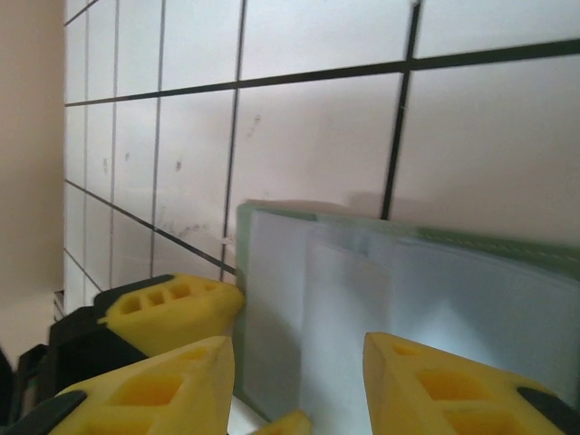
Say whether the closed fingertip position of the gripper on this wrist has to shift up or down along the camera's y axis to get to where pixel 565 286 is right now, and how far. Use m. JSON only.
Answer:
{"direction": "up", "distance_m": 0.018}

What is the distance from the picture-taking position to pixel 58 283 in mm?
568

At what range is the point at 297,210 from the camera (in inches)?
6.29

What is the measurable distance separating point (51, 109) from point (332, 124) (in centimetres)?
52.1

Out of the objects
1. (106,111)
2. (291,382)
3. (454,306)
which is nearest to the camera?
(454,306)

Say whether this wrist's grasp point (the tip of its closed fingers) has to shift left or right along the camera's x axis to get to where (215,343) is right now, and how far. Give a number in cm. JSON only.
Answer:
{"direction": "left", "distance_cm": 1.9}

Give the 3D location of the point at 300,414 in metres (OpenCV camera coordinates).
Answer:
(0.004, 0.070, 0.128)

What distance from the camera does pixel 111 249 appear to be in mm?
357

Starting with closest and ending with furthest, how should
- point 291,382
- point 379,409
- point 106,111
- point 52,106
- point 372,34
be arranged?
point 379,409 < point 372,34 < point 291,382 < point 106,111 < point 52,106

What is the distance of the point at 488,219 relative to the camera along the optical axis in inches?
4.04

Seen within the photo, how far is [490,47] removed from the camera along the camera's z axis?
0.10m

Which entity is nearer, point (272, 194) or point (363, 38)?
point (363, 38)

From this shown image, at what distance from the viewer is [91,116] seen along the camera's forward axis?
38.7cm

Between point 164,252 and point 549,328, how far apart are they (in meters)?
0.24

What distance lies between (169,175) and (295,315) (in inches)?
5.79

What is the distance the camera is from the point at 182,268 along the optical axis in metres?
0.24

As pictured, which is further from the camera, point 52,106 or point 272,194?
point 52,106

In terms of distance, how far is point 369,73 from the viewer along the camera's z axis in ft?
0.42

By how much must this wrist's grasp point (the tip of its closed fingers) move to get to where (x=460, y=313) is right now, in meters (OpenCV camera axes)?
(0.048, -0.008, 0.010)

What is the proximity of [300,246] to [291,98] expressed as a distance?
66mm

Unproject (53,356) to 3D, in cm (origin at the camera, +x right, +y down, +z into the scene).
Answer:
(-10.2, 5.8, 15.3)

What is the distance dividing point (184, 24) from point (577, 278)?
0.24 metres

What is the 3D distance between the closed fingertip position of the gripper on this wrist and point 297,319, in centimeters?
7.0

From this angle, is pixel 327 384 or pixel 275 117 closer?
pixel 327 384

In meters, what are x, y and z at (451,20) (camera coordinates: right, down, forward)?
(0.049, -0.061, 0.108)

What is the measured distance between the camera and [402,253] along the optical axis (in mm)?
118

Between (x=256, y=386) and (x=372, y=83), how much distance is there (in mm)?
156
